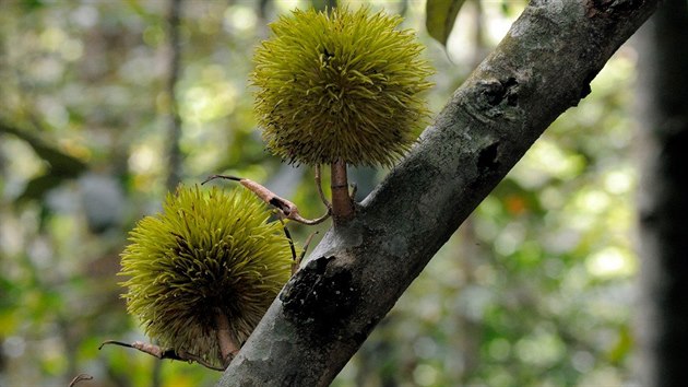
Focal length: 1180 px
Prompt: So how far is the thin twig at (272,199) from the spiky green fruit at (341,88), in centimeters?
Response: approx. 6.6 cm

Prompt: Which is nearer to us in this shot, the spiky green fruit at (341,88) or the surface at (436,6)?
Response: the spiky green fruit at (341,88)

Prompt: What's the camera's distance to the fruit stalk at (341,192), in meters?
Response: approx. 0.542 m

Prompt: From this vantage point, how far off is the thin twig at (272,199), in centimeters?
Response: approx. 55.4 cm

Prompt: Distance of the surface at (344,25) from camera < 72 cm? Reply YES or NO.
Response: YES

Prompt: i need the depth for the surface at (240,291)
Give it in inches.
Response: approx. 24.0 in

